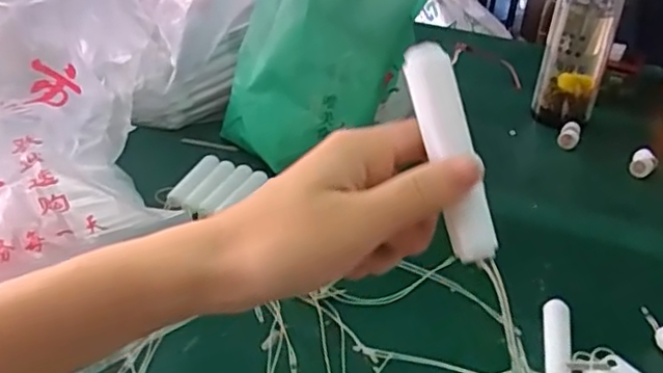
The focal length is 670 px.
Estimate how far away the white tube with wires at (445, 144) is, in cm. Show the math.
Endpoints: (420, 43), (481, 261)
True span ≈ 9.2 cm
Span in pixels = √((481 − 420)² + (261 − 43)²) = 226 px
Distance from the camera = focal length × true span ÷ span in pixels = 670 × 9.2 ÷ 226 = 27.3 cm
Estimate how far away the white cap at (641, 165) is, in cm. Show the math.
Endpoints: (643, 147), (643, 179)
True span ≈ 3.7 cm
Span in pixels = 179 − 147 = 32 px
Distance from the camera = focal length × true span ÷ span in pixels = 670 × 3.7 ÷ 32 = 77.5 cm
